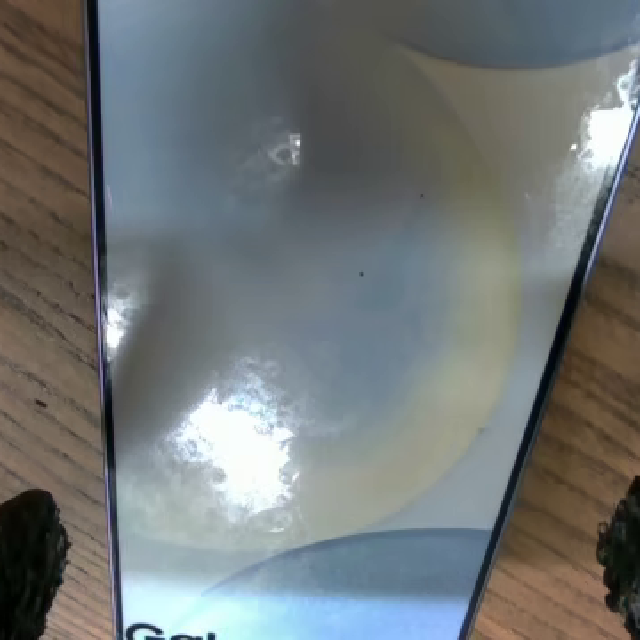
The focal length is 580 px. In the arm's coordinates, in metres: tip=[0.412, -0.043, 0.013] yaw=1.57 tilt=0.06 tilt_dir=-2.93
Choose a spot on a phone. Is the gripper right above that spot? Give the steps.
Phone: at (361, 150)
Going straight down, the gripper lands at: (340, 479)
Offset right in the image ≈ 0.003 m
Offset up in the image ≈ 0.058 m
Image right, in the arm's axes = (cos(yaw), sin(yaw)) = (cos(1.57), sin(1.57)) = (0.001, 1.000)
Image up, in the arm's axes = (-sin(yaw), cos(yaw)) = (-1.000, 0.001)
Move = offset right × image right + offset up × image up = 0.003 × (0.001, 1.000) + 0.058 × (-1.000, 0.001) = (-0.058, 0.003) m
Target = tip + move = (0.412, -0.043) + (-0.058, 0.003) = (0.354, -0.040) m
Length of the move = √((-0.058)² + 0.003²) = 0.058 m
Lined up (within 0.02 m)? 0.058 ≥ 0.02, so no
